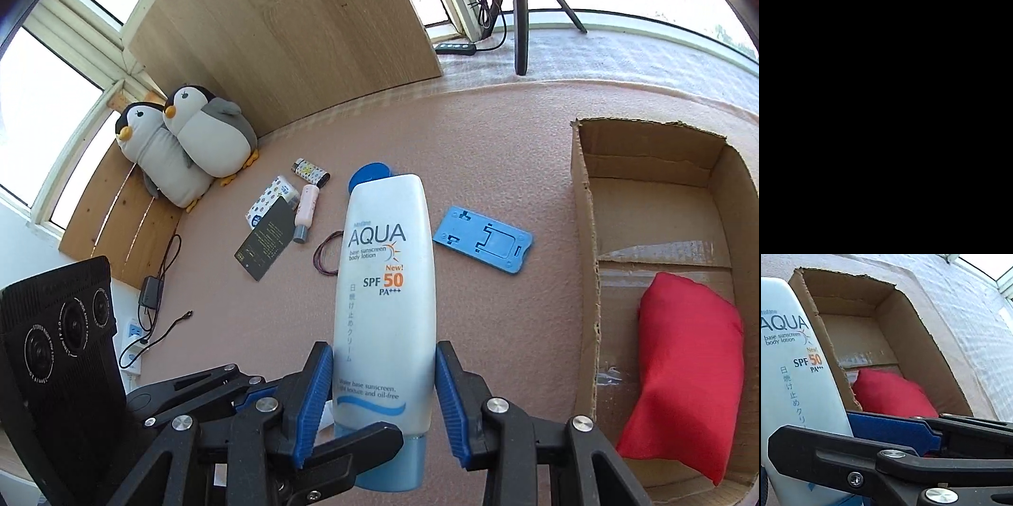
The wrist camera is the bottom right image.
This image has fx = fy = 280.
Tell me if the box at <813, 305> is nearer to the camera than 40 centimetres. Yes
Which is nearer to the camera, would you say: the red pouch at <889, 392> or the white AQUA sunscreen tube at <783, 379>? The white AQUA sunscreen tube
Now determine: the surface at <769, 340> or the surface at <939, 478>, which is farther from the camera? The surface at <769, 340>
Where along the depth axis is the surface at <931, 292>, counting from the camera? In centimeters, please. 65.3 centimetres
